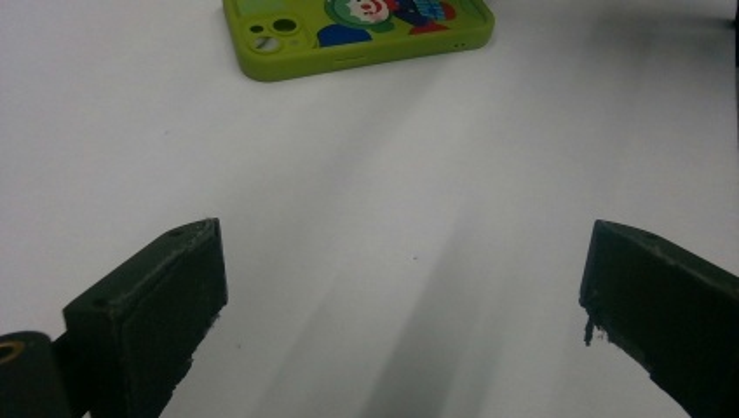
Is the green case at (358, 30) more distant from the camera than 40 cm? No
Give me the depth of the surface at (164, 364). Looks like 0.065 m.
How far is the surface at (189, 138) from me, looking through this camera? Somewhere near 0.174 m.
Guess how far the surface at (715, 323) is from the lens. Approximately 0.062 m.
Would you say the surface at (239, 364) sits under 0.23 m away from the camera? Yes
